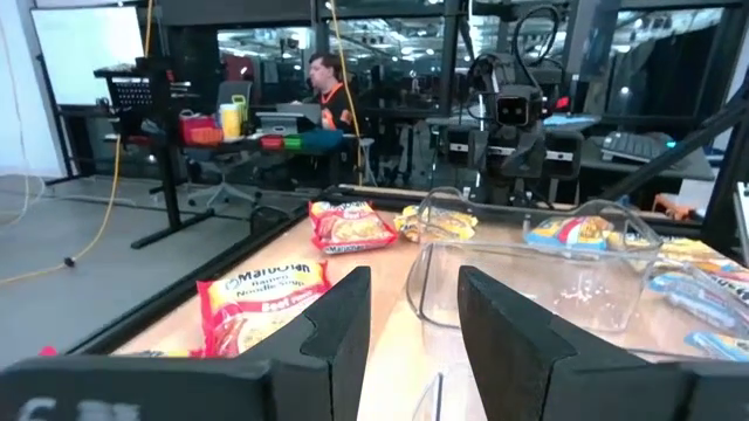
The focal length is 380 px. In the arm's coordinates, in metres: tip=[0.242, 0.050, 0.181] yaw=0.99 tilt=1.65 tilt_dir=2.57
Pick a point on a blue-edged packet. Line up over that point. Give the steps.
Blue-edged packet: pixel (723, 346)
Spot straight below the gripper: below the picture
Offset right in the picture ≈ 0.301 m
Offset up in the picture ≈ 0.189 m
Picture right, in the arm's axes = (cos(yaw), sin(yaw)) = (cos(0.99), sin(0.99)) = (0.549, 0.836)
Picture up, in the arm's axes = (-sin(yaw), cos(yaw)) = (-0.836, 0.549)
Move = offset right × picture right + offset up × picture up = 0.301 × (0.549, 0.836) + 0.189 × (-0.836, 0.549) = (0.007, 0.355) m
New position = tip + move = (0.242, 0.050) + (0.007, 0.355) = (0.249, 0.405) m
Distance to move = √(0.007² + 0.355²) = 0.355 m
Lined up before the move (within 0.02 m)? 0.355 ≥ 0.02, so no
